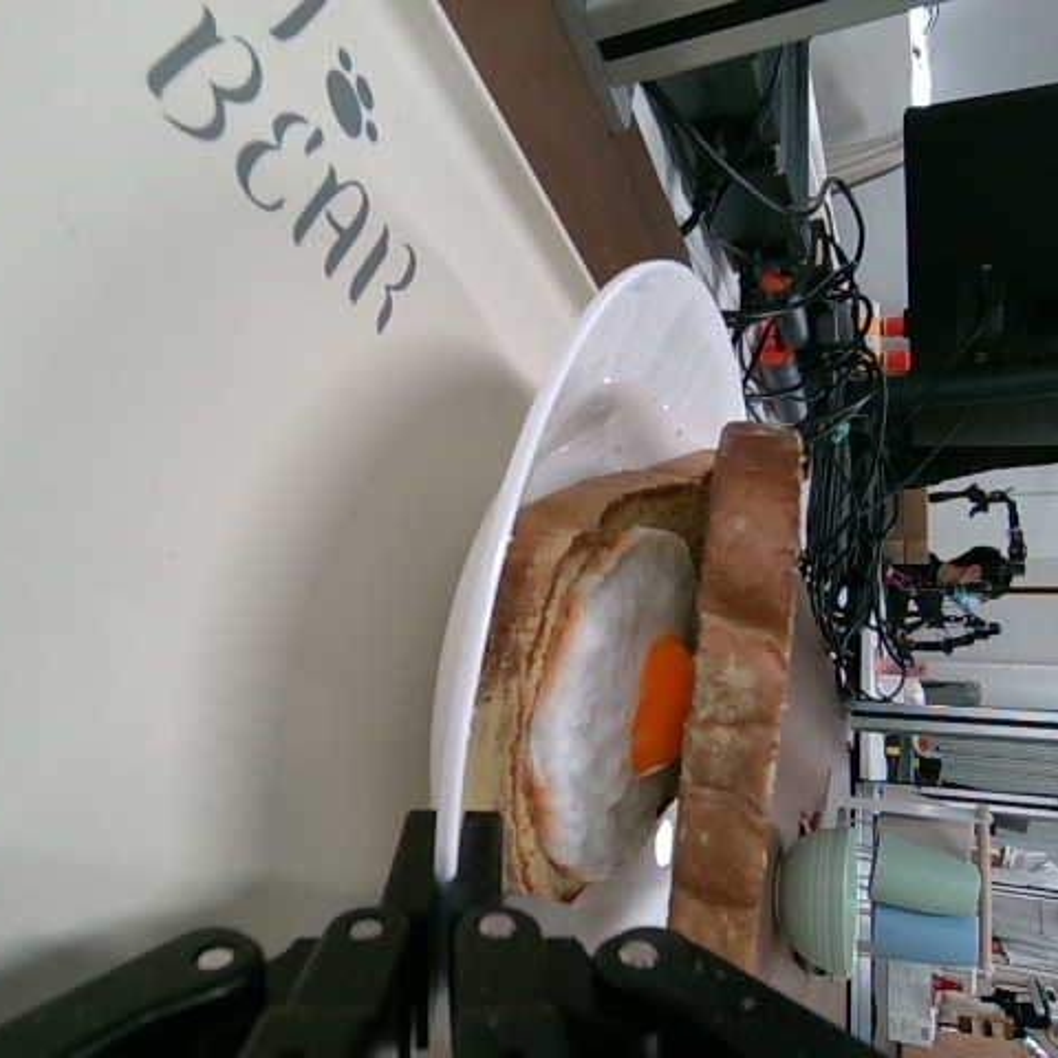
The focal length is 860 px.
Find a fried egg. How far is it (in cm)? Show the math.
Pixel: (618, 677)
Opposite edges: (572, 875), (653, 530)
Size in pixels = sqrt((653 - 572)^2 + (875 - 530)^2) = 354 px
True size: about 7.7 cm
Distance from the camera = focal length * true size / size in pixels = 860 * 7.7 / 354 = 18.7 cm
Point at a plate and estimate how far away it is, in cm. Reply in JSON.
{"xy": [642, 391], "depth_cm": 22.9}
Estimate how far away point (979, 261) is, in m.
0.824
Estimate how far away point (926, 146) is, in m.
0.757
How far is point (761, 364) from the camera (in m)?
0.681
